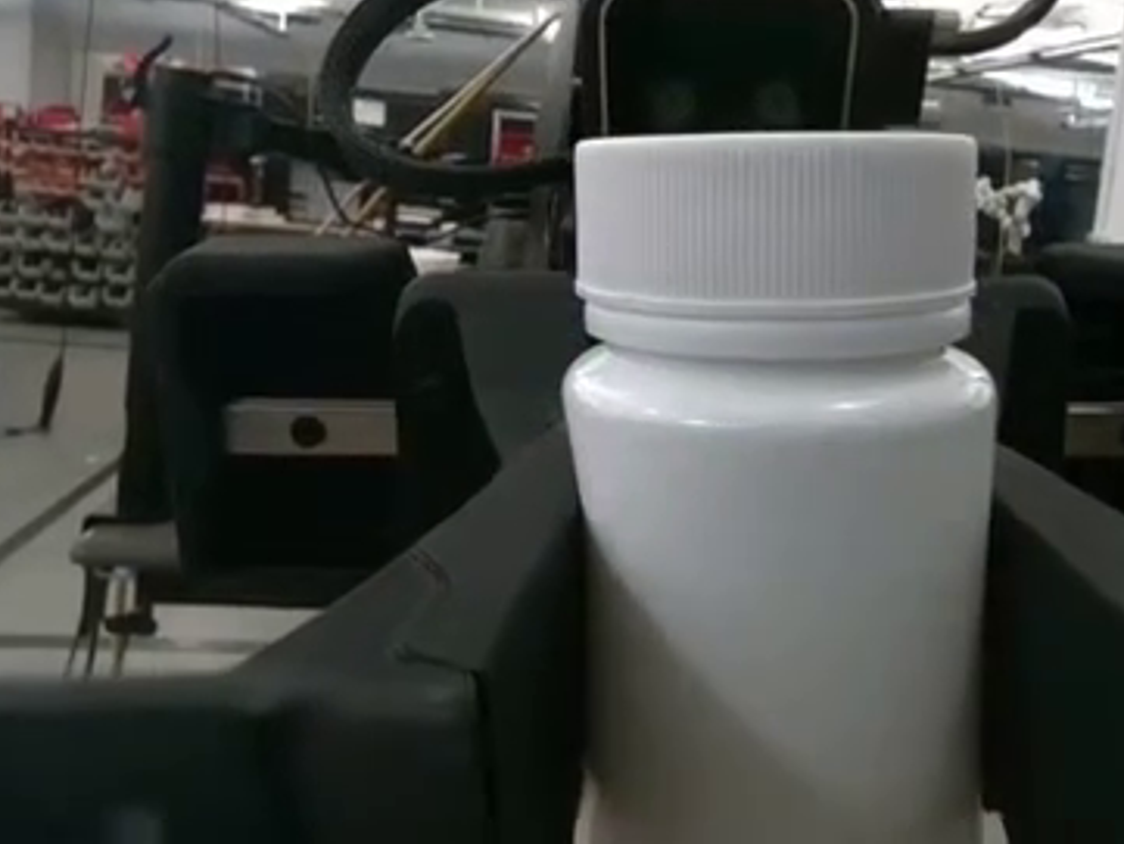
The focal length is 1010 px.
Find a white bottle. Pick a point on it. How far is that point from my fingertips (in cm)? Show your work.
Where the fingertips would meet: pixel (768, 469), depth ~ 11.0 cm
White bottle: pixel (773, 518), depth ~ 8.0 cm
Forward = object depth - fingertip depth = 8.0 - 11.0 = -3.0 cm
Right of the fingertips ~ -0.2 cm
Down from the fingertips ~ -0.1 cm
Straight-line distance = sqrt(forward**2 + right**2 + down**2) = sqrt((-3.0)**2 + (-0.2)**2 + (-0.1)**2) = 3.0 cm
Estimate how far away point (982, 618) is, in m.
0.088
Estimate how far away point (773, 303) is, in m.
0.079
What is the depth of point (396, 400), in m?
0.154
